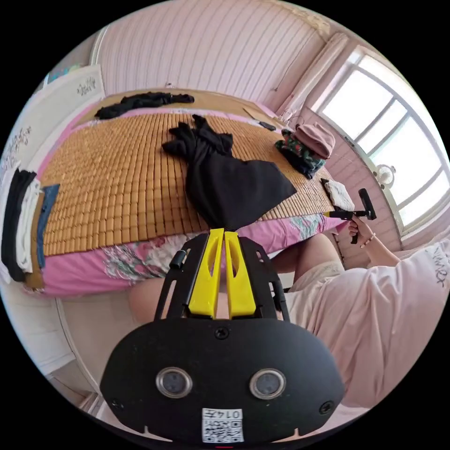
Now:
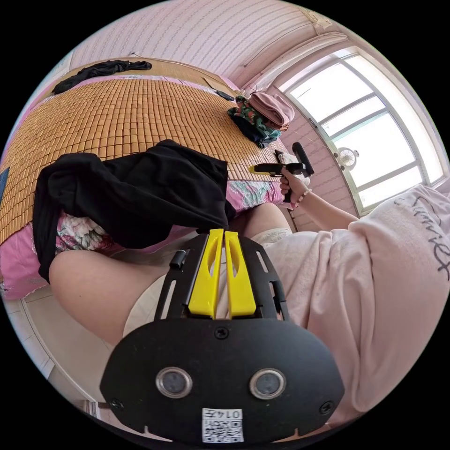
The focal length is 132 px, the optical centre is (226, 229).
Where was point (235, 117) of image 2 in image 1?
[283, 150]
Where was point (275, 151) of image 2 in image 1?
[321, 180]
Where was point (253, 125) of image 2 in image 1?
[301, 157]
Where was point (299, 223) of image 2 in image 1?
[343, 247]
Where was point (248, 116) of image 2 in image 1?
[295, 149]
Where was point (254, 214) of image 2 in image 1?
[307, 246]
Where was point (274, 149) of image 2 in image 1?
[320, 177]
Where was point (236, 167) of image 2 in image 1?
[292, 203]
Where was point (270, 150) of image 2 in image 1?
[317, 179]
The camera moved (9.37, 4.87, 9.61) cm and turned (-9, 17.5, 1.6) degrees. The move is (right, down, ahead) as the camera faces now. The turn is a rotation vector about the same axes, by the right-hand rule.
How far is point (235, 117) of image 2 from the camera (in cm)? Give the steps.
In image 1: (283, 150)
Lens distortion: too large to triangulate
Depth by eye ≈ 75.5 cm
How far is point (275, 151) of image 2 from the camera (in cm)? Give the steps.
In image 1: (321, 180)
Lens distortion: too large to triangulate
Depth by eye ≈ 96.3 cm
